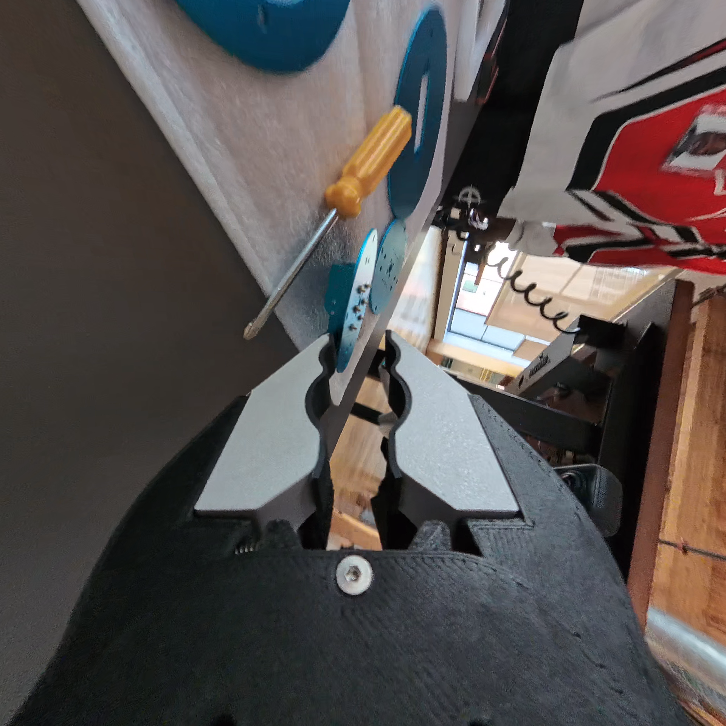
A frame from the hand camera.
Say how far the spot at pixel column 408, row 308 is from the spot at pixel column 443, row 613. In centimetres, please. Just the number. 402.8
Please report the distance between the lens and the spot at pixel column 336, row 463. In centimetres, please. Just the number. 316.8
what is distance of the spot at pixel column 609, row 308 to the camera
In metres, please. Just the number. 4.496
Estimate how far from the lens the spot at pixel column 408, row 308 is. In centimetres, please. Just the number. 396.0
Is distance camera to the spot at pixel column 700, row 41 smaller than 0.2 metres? No.
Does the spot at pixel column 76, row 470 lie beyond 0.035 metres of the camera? Yes.
